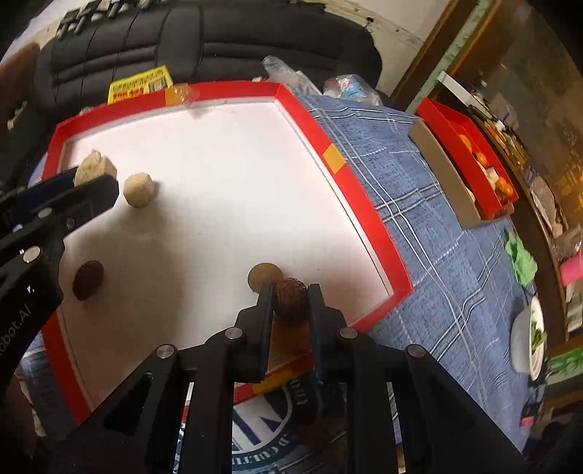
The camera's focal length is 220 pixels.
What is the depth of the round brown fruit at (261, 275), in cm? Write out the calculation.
Actual span ≈ 2.2 cm
Edges: (247, 283), (279, 267)
Apparent span = √((279 − 247)² + (283 − 267)²) = 36 px
Distance from the camera = focal length × actual span / apparent span = 220 × 2.2 / 36 = 13.4 cm
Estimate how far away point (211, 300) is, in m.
0.133
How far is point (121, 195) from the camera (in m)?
0.138
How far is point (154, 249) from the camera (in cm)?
13.3
